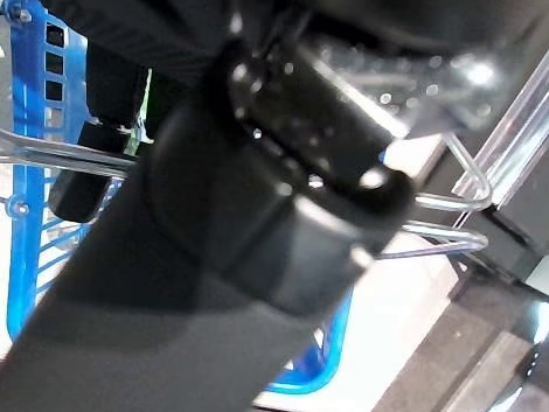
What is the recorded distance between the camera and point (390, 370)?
1.020 m

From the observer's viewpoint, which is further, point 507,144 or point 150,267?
point 507,144

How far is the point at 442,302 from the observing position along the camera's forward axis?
1003 millimetres

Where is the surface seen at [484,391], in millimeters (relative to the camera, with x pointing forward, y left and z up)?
(951, -540, -482)

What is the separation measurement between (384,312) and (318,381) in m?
0.673

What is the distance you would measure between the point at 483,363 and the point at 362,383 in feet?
0.982

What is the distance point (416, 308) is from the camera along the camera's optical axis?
0.967 m

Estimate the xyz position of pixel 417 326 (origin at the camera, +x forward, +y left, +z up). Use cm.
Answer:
(99.5, -38.7, -33.0)

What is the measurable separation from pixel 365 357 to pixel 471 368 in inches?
9.94

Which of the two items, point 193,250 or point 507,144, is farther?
point 507,144

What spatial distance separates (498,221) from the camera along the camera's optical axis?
2.335ft

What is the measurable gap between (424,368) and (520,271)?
0.369 meters

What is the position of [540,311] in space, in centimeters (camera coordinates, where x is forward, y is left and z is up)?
(91.4, -64.8, -25.9)

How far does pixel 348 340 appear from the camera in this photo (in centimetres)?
90.0

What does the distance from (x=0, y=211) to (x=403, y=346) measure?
99.1 centimetres

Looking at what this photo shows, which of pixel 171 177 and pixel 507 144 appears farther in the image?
pixel 507 144

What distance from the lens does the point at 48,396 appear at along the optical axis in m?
0.053

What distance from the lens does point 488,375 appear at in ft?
3.045

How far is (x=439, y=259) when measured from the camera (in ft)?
3.064

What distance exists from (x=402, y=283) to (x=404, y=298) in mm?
53

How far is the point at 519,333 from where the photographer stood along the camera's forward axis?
0.914 m
